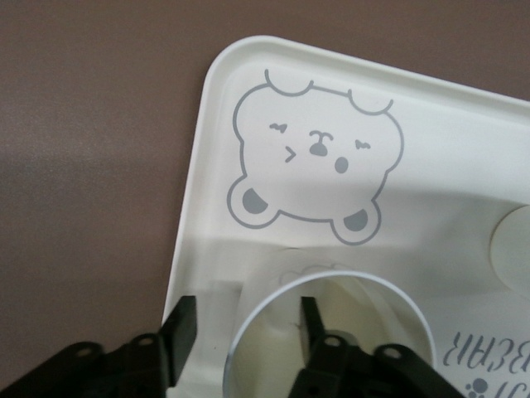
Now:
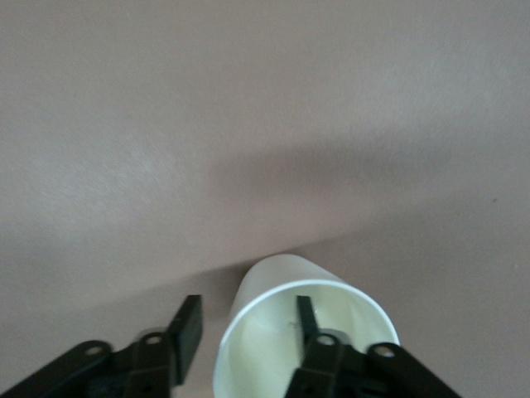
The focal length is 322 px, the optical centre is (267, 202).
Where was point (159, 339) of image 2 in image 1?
on the gripper
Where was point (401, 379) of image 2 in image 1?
on the gripper
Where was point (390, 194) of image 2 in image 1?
out of view
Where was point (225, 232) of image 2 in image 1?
out of view
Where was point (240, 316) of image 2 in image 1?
moved
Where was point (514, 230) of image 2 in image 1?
out of view
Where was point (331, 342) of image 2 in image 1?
on the gripper
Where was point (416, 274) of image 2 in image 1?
out of view
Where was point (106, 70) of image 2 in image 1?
out of view
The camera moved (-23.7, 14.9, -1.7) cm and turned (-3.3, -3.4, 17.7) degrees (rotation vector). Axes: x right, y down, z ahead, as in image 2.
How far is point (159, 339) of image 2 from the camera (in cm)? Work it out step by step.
Match in image 1: it moves with the camera, so can't triangulate
Depth ~ 11.9 cm
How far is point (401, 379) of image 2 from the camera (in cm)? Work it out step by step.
Match in image 1: it moves with the camera, so can't triangulate
Depth ~ 9.5 cm
